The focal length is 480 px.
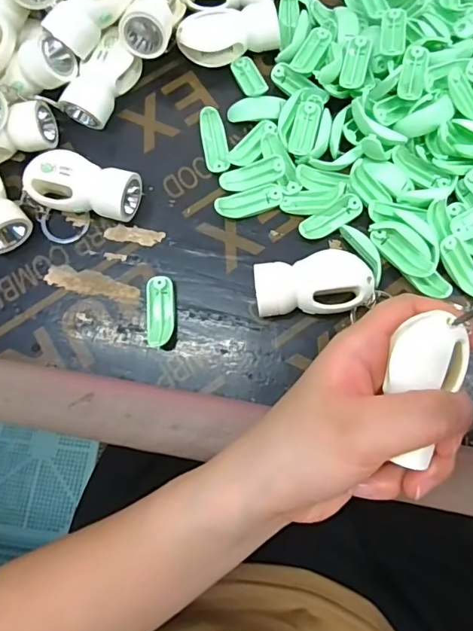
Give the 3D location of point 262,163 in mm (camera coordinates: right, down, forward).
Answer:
(17, -97, 292)

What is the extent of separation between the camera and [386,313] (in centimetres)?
22.3

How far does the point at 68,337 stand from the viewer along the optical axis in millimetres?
296

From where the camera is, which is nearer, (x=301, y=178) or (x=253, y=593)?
(x=301, y=178)

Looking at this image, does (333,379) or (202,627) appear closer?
(333,379)

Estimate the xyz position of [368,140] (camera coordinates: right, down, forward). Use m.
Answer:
(0.077, -0.102, 0.262)

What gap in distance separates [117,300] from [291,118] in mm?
156

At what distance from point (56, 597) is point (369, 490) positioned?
6.43 inches

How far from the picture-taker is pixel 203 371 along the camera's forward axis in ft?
0.941

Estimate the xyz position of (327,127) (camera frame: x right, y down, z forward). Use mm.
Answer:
(57, -119, 287)

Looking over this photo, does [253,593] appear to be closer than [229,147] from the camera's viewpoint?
No

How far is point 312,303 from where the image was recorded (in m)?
0.262

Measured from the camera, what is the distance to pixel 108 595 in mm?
249

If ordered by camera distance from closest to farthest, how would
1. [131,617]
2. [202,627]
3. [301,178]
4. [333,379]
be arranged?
[333,379], [131,617], [301,178], [202,627]

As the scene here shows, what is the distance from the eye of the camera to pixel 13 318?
301 mm

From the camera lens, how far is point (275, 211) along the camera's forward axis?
294mm

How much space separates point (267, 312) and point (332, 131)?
12.3 centimetres

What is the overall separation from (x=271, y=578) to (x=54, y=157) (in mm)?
297

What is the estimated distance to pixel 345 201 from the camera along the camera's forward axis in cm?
28.3

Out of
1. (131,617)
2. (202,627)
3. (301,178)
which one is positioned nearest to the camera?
(131,617)

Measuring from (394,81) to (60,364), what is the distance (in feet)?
0.838

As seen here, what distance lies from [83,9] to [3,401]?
0.230 m

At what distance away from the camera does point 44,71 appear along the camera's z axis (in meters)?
0.279
